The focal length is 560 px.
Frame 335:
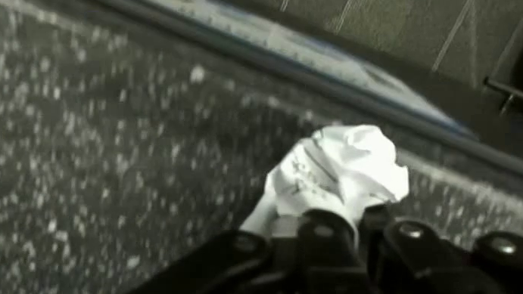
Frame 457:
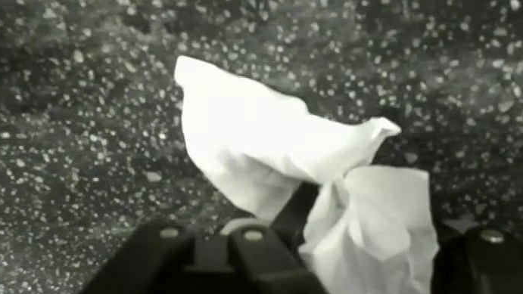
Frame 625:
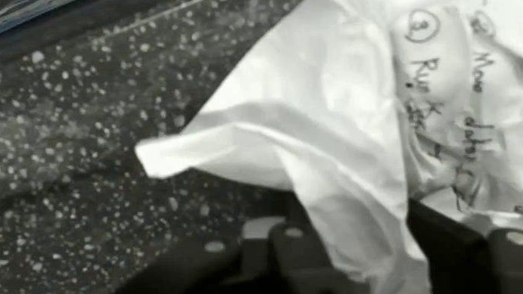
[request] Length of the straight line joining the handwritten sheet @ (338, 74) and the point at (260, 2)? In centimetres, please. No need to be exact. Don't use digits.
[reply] three centimetres
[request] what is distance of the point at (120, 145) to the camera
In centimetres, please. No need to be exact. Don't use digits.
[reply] sixteen centimetres
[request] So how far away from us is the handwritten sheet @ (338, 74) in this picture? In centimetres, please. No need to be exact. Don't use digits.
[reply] thirteen centimetres
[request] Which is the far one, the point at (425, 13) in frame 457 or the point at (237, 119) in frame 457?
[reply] the point at (237, 119) in frame 457
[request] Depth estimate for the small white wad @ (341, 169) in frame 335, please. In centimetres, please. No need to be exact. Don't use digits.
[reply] sixteen centimetres
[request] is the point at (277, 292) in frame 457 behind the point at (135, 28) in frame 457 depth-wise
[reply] no
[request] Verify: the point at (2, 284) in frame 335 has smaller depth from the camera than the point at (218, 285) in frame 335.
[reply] no
